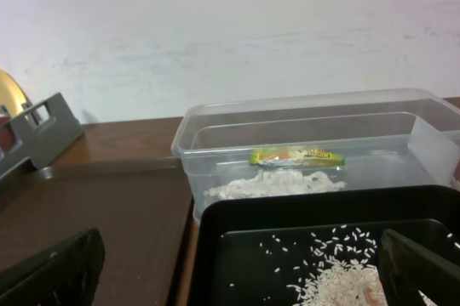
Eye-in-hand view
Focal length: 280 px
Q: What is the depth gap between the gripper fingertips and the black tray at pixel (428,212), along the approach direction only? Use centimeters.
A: approximately 17.7 cm
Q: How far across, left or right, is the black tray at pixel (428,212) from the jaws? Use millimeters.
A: right: 212 mm
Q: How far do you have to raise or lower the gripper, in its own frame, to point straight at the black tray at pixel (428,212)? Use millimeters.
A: down: 115 mm
